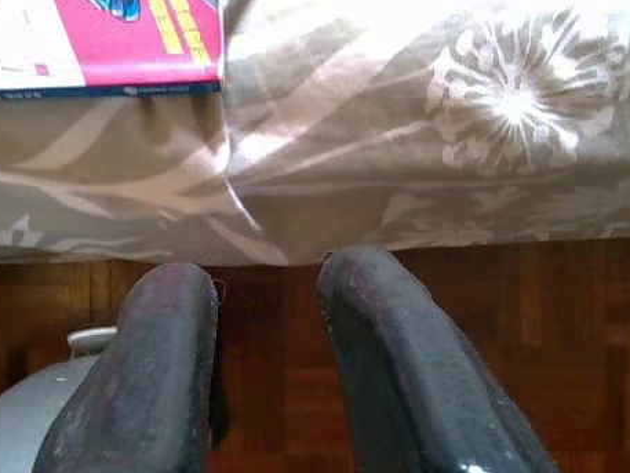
The surface at [545, 167] has a depth from the camera of 10 inches.
Looking through the camera, the book at pixel [18, 6] is about 7 inches away.
The depth of the surface at [553, 137] is 10 inches.
Comparing the surface at [244, 202] with the surface at [179, 310], the object at greater depth is the surface at [244, 202].
Seen from the camera, the surface at [496, 192] lies at a depth of 11 inches.
Out of the surface at [357, 270] and the surface at [454, 18], the one further from the camera is the surface at [454, 18].
